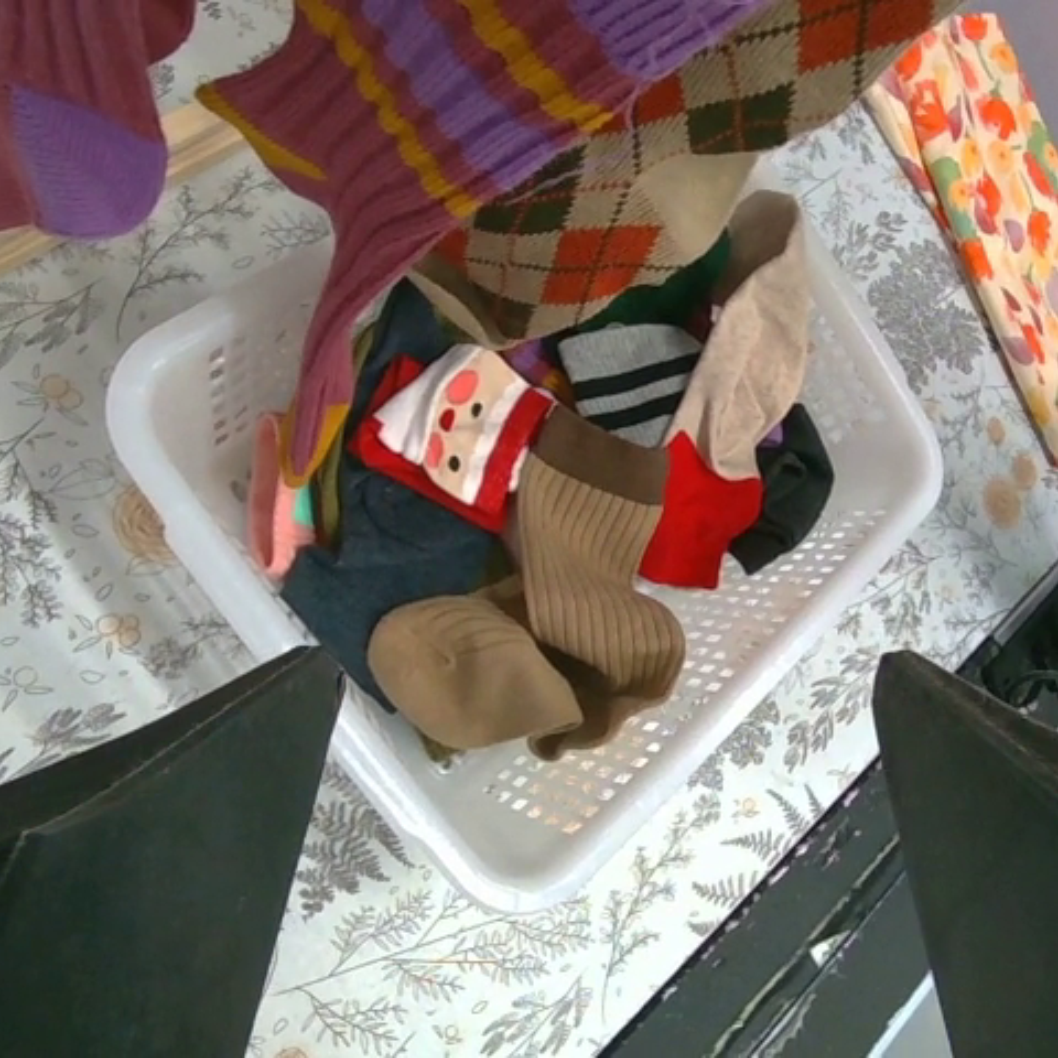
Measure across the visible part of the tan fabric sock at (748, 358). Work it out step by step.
True size ≈ 14.2 cm
Endpoints: (715, 470), (796, 202)
Size in the image = √((796 - 715)² + (470 - 202)²) = 280 px
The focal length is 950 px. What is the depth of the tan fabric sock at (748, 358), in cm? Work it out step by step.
Distance from the camera = focal length × true size / size in the image = 950 × 14.2 / 280 = 48.2 cm
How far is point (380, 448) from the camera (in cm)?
42.2
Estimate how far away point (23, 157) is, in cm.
27.8
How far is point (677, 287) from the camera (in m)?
0.502
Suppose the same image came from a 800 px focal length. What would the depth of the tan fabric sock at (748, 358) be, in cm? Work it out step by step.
Distance from the camera = focal length × true size / size in the image = 800 × 14.2 / 280 = 40.6 cm
